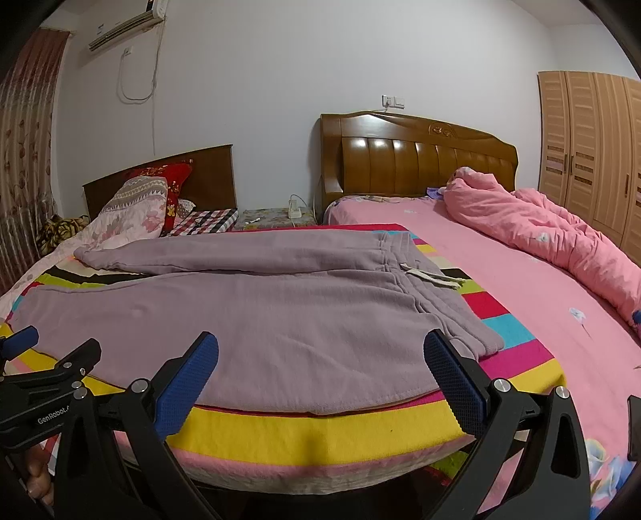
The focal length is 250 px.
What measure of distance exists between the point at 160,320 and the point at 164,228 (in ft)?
3.854

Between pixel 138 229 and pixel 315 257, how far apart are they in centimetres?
113.0

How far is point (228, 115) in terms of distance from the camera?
54.53 inches

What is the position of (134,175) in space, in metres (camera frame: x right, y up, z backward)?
(-1.325, 0.640, -1.307)

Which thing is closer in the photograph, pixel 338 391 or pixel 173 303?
pixel 338 391

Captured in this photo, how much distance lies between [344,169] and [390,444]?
1.543 m

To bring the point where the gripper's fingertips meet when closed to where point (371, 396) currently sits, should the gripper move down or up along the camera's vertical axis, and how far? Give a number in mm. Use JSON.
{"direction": "down", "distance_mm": 67}

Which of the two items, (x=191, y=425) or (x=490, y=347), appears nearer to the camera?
(x=191, y=425)

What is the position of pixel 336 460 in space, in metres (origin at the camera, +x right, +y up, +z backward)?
(0.010, -0.133, -0.131)

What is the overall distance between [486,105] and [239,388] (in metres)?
2.469

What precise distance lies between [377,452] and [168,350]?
22.4cm

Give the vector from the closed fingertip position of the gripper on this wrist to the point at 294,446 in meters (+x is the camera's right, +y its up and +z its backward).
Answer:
(-0.021, -0.092, -0.013)

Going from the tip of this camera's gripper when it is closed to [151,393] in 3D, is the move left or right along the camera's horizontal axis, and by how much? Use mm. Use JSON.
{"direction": "left", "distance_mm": 57}

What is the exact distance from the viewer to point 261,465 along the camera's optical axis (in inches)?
5.02

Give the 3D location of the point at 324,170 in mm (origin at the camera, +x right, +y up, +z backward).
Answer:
(20, 626, -1550)

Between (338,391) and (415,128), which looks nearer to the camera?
(338,391)

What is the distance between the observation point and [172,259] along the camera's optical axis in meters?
0.392

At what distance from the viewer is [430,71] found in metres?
1.340

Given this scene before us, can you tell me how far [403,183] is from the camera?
5.100ft

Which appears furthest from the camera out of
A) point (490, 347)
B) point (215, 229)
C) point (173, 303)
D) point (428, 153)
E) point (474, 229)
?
point (428, 153)

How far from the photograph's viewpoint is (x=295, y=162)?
1597mm

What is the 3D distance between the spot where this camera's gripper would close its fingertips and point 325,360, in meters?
0.097

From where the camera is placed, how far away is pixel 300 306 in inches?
11.50

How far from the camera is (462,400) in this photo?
70 millimetres

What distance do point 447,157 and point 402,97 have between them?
560 mm

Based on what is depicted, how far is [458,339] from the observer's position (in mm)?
221

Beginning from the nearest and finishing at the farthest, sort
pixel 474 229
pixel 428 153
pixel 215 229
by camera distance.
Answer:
pixel 474 229
pixel 215 229
pixel 428 153
